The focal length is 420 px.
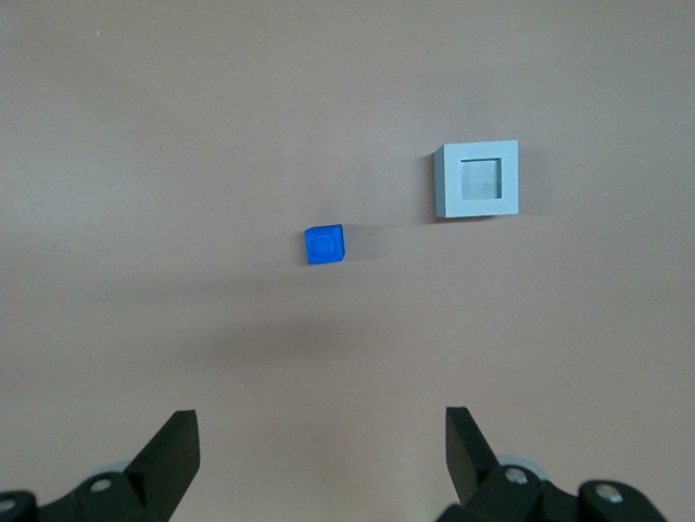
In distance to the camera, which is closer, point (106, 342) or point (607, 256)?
point (607, 256)

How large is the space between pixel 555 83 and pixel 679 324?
1.288ft

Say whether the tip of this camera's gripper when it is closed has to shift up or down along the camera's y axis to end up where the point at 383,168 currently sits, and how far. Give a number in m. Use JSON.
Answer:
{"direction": "up", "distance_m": 0.187}

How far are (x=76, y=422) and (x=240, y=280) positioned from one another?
14.24 inches

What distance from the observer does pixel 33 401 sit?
665 mm

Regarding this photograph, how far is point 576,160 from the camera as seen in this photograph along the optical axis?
1.915 ft

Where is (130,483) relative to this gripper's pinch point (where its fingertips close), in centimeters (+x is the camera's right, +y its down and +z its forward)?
(-4.7, 0.4, -4.9)

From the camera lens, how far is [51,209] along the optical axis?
62.5cm

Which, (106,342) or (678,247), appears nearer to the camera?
(678,247)

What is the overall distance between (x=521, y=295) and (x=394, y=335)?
0.20m

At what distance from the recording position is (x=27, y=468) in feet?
2.23

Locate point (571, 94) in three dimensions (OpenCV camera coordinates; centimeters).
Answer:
(30.3, -23.2, 57.4)

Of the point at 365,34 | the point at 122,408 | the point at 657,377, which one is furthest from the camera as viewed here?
the point at 122,408

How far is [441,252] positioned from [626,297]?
277 mm

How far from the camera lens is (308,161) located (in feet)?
1.97

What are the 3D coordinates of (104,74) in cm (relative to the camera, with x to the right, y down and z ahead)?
(-35.7, -27.0, 59.7)

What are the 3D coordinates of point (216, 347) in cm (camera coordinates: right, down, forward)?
(-20.8, 13.1, 64.0)

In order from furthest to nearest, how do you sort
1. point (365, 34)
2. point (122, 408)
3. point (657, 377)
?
point (122, 408) > point (657, 377) > point (365, 34)

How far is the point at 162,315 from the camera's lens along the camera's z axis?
0.64 meters

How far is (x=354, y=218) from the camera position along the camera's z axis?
0.61m

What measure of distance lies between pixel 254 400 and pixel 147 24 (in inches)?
22.51

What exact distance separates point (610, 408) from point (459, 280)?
30.3 cm

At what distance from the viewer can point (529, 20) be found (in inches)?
22.25

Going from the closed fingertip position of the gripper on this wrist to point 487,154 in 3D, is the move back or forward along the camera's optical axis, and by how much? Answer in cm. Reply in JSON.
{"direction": "forward", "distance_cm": 35.8}

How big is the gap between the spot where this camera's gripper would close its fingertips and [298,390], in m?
0.51

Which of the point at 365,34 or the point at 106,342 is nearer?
the point at 365,34

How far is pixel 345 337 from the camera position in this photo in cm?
62.9
